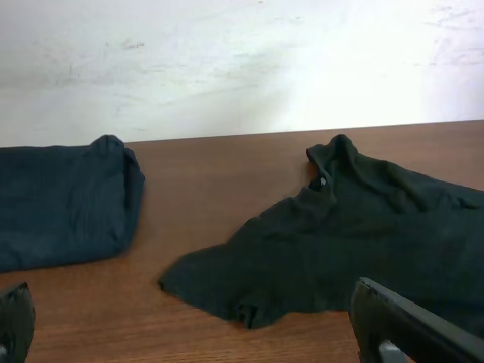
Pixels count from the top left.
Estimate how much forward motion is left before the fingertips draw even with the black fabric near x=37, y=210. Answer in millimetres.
Roughly 247 mm
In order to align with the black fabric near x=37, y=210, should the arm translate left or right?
Left
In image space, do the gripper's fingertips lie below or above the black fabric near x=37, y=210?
Below
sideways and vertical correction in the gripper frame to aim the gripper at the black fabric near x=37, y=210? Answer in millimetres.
Left: 178 mm; down: 119 mm
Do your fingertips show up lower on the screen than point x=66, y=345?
No
